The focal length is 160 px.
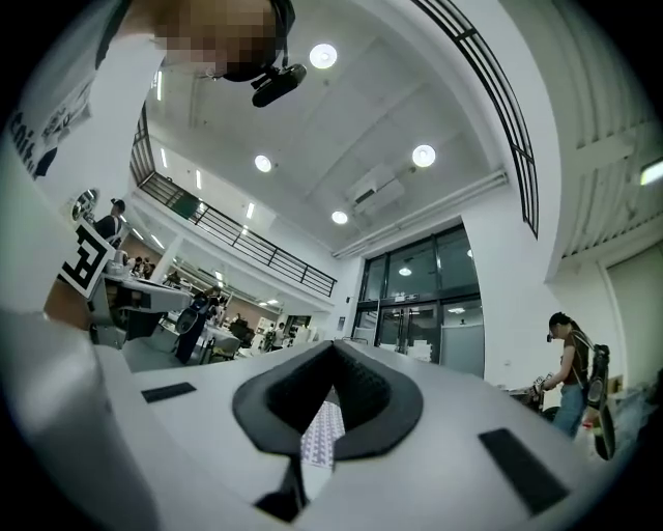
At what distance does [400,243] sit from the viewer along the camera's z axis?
506.6 centimetres

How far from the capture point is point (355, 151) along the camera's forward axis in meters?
3.775

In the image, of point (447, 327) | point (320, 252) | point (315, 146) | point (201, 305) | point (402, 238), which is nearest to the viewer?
point (201, 305)

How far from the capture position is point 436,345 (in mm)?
3130

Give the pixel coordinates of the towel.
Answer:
(324, 430)

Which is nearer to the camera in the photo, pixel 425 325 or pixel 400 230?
pixel 425 325

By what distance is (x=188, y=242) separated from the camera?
4.141 meters

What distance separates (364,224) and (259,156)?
4.250m

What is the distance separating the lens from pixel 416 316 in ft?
12.757

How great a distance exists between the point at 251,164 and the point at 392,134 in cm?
443.2

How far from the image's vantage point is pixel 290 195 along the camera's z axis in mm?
5437

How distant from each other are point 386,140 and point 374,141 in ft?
1.059

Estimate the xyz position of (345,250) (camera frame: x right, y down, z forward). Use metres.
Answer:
(0.554, -0.520, 6.510)

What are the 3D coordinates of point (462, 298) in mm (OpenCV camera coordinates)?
(3127, 847, 3087)

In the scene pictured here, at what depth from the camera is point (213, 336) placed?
2.569 meters

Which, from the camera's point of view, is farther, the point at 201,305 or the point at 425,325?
the point at 425,325

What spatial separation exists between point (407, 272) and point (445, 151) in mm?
3605

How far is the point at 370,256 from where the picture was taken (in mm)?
6133
